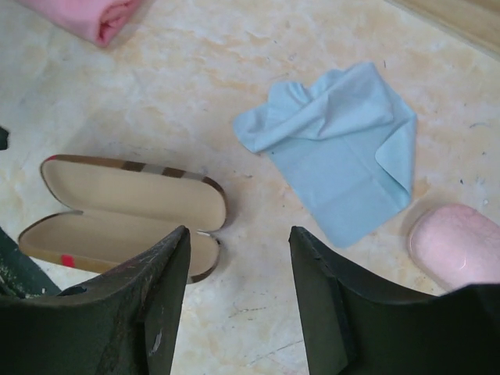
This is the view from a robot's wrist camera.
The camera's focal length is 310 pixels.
The off-center distance of the pink case at pixel (454, 241) from the gripper centerline is 6.2 in right.
The off-center distance of the light-blue cloth at pixel (337, 136) from the gripper centerline is 3.4 in right.
The approach-axis offset between the TCP and the light-blue cloth at pixel (337, 136) is 5.6 in.
The distance between the lens and the pink case at pixel (454, 241) is 9.0 in.
